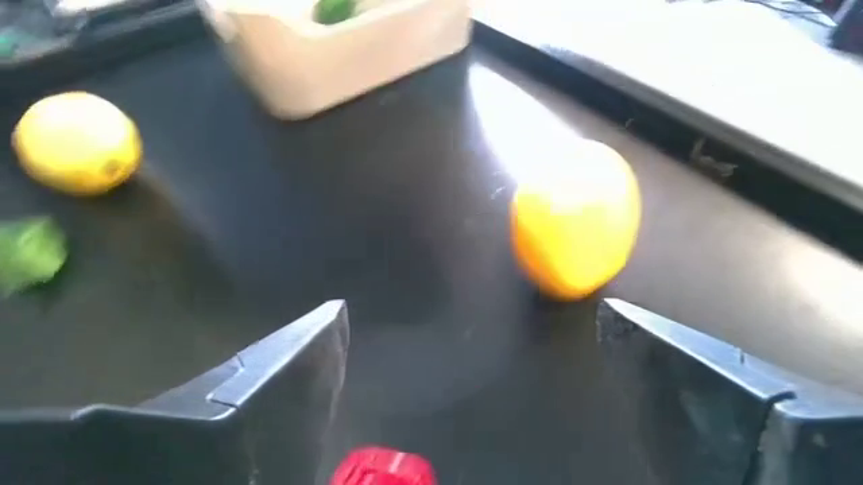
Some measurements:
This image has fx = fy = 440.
required lateral move for the orange fruit at (576, 202): Right.
three-part gripper move to the yellow lemon at (76, 139): Left: 0.214m; up: 0.025m; forward: 0.150m.
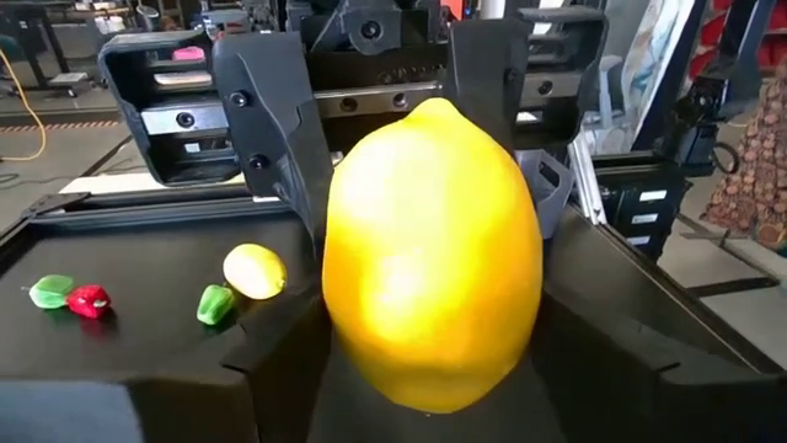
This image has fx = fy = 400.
required lateral move for the red pepper: Left.
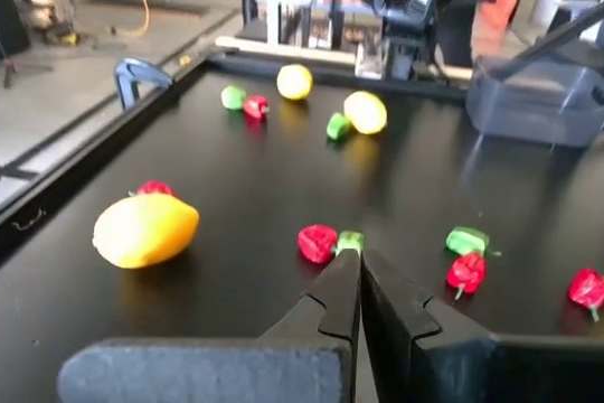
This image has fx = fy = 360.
required lateral move for the yellow lemon at (145, 225): Left.
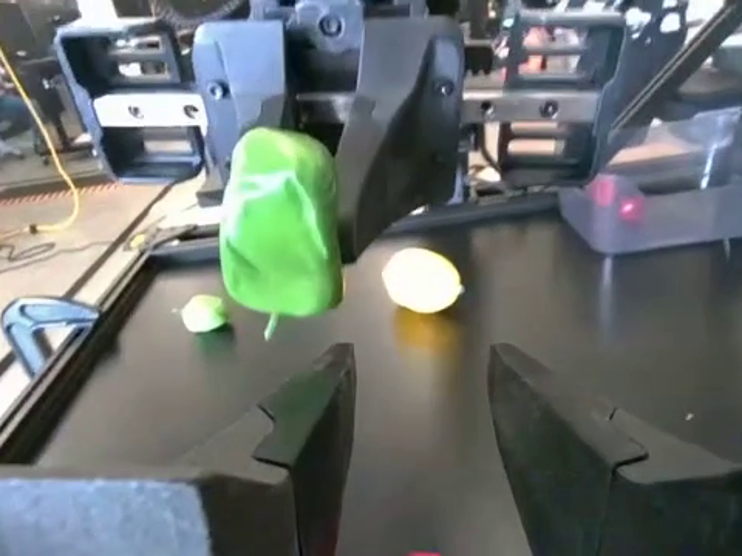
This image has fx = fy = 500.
required lateral move for the green pepper: Left.
